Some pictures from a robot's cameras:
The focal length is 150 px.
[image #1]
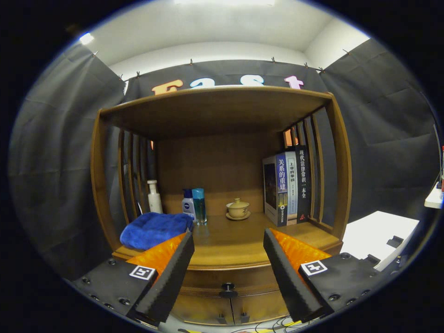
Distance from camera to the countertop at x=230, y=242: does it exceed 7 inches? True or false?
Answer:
true
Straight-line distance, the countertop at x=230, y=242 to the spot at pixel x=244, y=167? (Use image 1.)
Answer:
14.2 inches
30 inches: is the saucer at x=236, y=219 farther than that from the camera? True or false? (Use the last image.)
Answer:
false
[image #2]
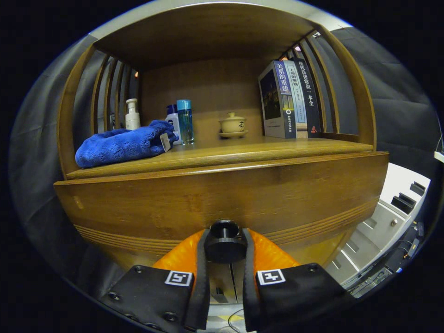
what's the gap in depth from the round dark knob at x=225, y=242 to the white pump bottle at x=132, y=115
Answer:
10.6 inches
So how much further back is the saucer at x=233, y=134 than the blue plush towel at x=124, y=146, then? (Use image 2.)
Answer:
8.9 inches
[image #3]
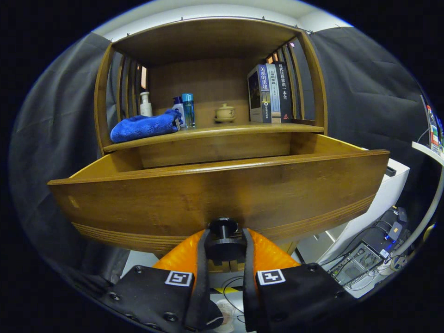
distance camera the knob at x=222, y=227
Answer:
5.4 inches
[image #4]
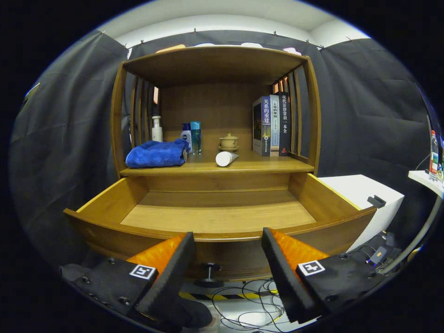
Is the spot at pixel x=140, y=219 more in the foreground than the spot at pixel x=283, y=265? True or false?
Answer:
false
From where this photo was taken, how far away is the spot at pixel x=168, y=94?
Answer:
25.2 inches
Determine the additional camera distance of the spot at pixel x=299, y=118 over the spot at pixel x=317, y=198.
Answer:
4.9 inches
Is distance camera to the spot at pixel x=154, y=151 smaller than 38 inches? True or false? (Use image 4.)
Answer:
true
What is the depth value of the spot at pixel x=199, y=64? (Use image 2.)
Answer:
17.7 inches
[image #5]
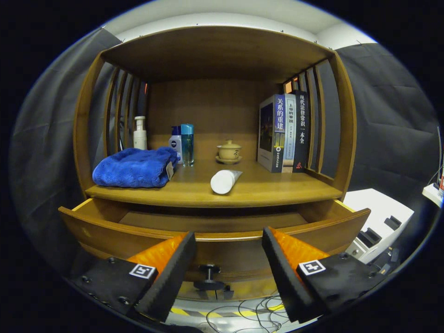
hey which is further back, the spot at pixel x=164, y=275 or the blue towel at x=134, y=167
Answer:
the blue towel at x=134, y=167
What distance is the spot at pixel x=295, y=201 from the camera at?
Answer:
9.3 inches
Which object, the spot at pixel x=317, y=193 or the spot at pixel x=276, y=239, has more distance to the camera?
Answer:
the spot at pixel x=317, y=193
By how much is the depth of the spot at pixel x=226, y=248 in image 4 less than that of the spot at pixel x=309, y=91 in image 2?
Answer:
5.8 inches
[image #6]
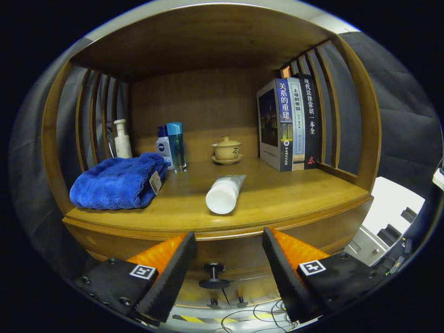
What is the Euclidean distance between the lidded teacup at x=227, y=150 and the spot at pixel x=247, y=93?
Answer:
10.1 inches
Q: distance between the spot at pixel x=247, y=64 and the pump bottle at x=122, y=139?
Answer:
19.1 inches
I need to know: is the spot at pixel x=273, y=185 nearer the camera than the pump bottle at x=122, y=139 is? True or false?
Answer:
true
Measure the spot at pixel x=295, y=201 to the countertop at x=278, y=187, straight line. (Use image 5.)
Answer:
2.3 inches
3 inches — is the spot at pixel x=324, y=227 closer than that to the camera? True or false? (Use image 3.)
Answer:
false
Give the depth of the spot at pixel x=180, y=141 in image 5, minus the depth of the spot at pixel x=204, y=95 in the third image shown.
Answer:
-4.8 inches
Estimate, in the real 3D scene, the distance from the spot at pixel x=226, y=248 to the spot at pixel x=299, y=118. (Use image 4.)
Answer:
19.0 inches
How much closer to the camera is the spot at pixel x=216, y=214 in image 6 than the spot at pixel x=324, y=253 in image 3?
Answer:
9.9 inches
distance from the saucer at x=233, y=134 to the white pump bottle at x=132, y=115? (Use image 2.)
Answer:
12.4 inches
